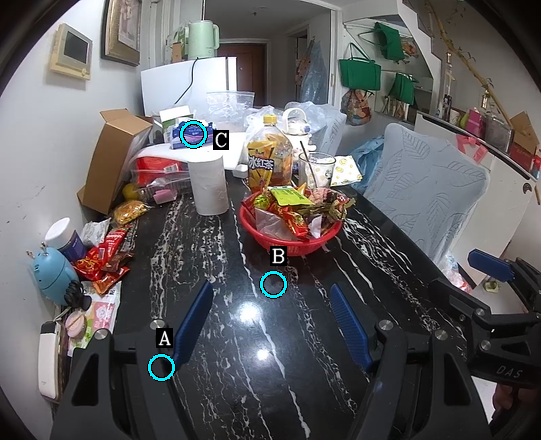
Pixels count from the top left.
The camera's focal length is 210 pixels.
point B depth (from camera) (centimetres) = 31.3
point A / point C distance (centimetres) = 62.2
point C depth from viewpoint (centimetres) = 54.6
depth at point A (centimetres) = 5.2
